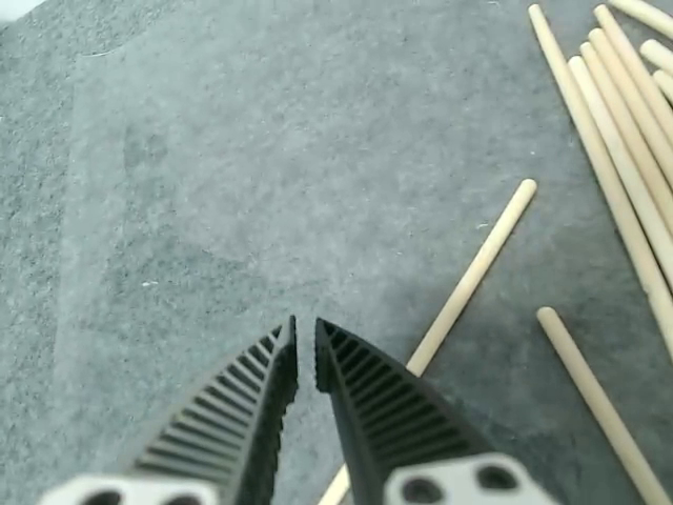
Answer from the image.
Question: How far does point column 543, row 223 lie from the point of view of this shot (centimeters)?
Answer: 16.7 centimeters

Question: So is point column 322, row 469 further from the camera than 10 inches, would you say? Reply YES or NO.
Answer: NO

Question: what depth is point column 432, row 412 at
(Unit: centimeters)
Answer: 9.1 centimeters

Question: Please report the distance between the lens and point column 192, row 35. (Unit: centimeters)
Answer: 28.6 centimeters

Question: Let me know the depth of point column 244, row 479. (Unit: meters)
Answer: 0.077 meters

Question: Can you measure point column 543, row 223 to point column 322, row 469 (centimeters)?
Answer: 11.5 centimeters

